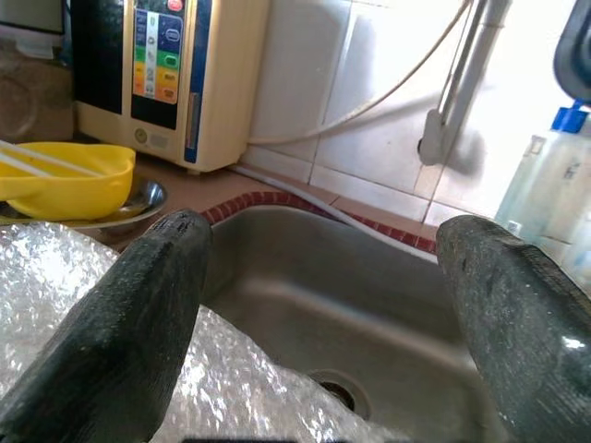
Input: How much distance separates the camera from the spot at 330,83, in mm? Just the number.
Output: 565
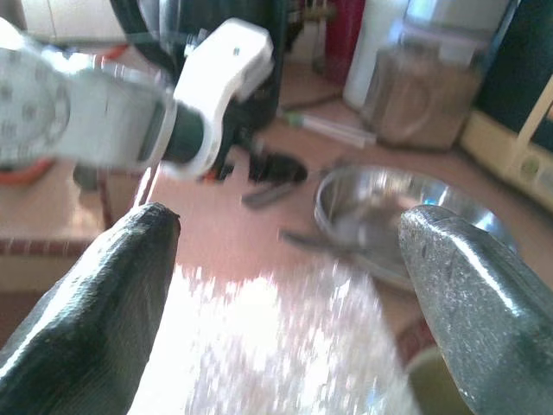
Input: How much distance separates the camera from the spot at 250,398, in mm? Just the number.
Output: 151
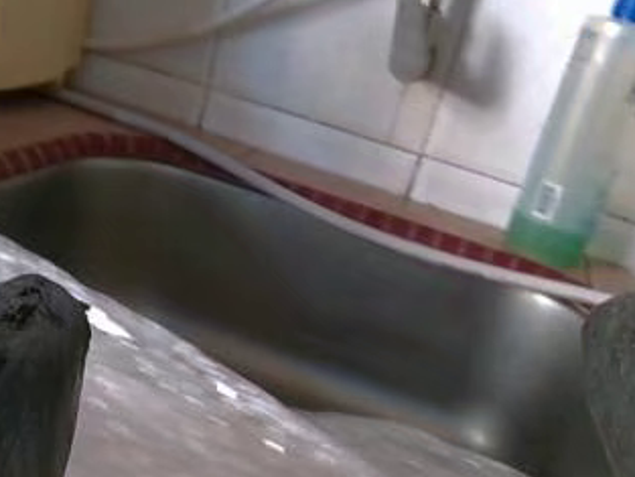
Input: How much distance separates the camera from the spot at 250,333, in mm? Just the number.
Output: 649
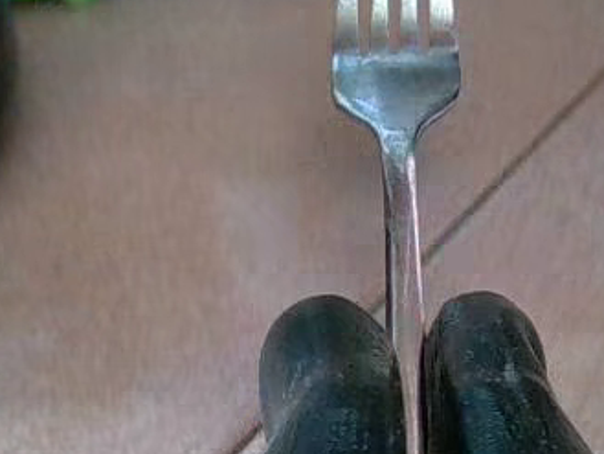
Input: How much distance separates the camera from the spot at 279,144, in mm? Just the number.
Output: 171
